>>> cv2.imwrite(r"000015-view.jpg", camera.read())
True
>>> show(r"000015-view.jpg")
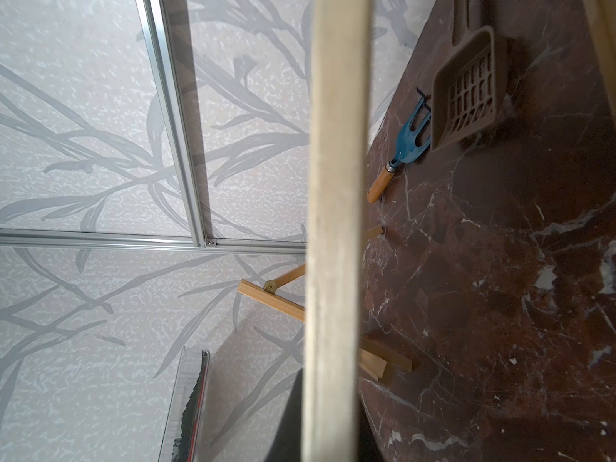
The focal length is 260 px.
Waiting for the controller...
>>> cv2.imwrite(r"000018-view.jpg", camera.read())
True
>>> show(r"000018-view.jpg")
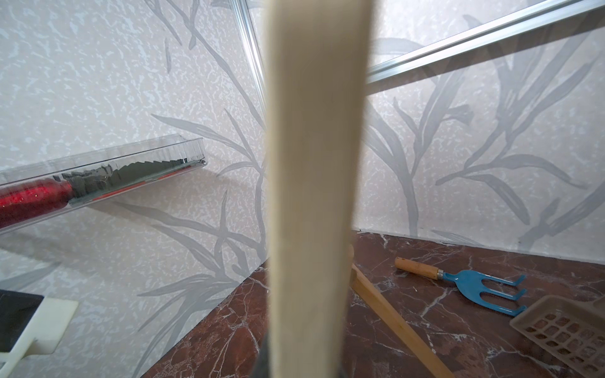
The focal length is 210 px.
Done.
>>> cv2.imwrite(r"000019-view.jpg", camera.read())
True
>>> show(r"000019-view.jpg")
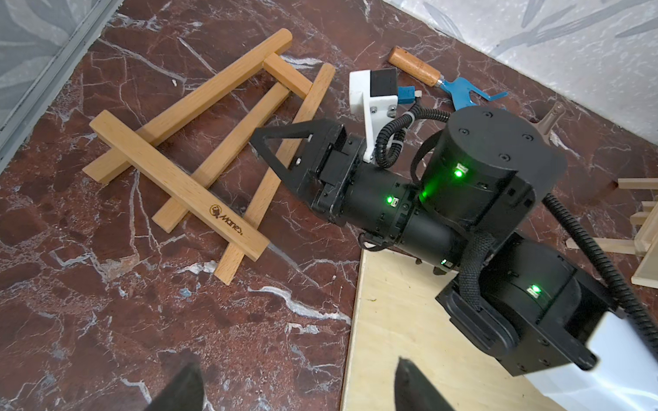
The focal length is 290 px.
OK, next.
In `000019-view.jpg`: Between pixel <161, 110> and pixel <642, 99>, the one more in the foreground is pixel <161, 110>.
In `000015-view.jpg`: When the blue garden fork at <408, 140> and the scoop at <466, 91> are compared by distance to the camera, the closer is the scoop.
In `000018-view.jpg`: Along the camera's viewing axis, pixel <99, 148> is 0.422 metres out.
